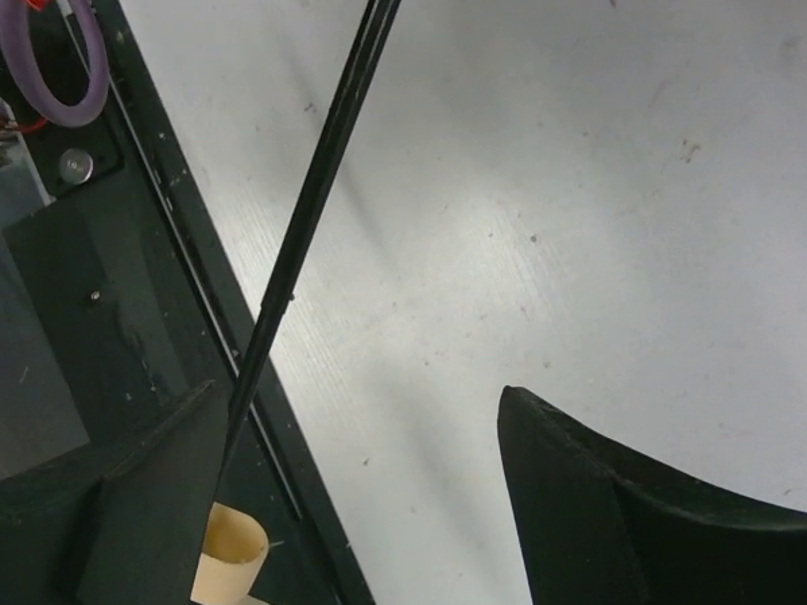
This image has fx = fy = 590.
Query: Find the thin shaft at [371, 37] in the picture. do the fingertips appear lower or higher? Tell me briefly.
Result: In the picture, the fingertips appear lower than the thin shaft at [371, 37].
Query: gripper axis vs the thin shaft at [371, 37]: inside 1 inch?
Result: No
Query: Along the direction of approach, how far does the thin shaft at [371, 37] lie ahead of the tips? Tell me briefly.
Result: 2.5 inches from the fingertips.
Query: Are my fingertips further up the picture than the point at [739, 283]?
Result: No.
